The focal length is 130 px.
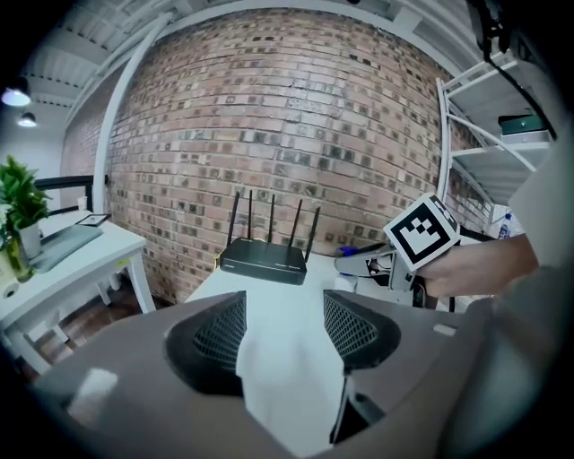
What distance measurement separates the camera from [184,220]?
586mm

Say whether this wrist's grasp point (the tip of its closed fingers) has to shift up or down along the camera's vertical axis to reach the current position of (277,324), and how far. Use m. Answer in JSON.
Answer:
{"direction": "down", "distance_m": 0.134}

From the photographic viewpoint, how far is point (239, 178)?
0.533m

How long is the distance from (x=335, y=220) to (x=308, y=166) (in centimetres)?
25.2

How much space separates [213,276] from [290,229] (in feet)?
1.152

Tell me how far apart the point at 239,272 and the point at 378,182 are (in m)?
0.636

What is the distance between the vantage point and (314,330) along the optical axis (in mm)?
227

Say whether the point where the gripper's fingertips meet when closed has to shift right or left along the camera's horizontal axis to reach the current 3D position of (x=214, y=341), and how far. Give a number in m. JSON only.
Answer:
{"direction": "left", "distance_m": 0.047}

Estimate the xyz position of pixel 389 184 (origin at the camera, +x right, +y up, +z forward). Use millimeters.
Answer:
(464, 194, 507)

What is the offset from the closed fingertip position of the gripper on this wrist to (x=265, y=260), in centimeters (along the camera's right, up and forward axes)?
(-6.7, -3.9, 25.9)

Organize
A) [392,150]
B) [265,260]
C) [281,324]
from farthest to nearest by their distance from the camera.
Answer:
[392,150]
[265,260]
[281,324]

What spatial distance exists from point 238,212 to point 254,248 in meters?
0.224

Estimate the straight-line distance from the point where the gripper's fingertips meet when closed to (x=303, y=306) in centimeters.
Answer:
22.3

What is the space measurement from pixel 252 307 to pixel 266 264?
0.384 feet

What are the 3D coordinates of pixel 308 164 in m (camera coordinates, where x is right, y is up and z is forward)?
(0.087, 0.252, 0.510)

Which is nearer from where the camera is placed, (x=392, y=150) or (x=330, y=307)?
(x=330, y=307)

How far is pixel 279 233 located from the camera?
58.1 centimetres

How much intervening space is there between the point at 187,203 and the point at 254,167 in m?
0.372

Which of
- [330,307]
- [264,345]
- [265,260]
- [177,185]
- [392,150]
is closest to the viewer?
[330,307]

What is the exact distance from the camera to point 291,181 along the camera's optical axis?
528mm

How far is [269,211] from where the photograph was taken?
1.836 ft

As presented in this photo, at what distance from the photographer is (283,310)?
26.6cm

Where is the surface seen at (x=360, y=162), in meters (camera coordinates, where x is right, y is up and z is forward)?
(0.309, 0.271, 0.495)

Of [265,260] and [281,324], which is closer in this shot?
[281,324]

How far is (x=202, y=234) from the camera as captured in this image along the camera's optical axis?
59.9 cm

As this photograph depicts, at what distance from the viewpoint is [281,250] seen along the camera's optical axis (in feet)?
1.476

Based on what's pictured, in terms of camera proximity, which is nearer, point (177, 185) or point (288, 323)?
point (288, 323)
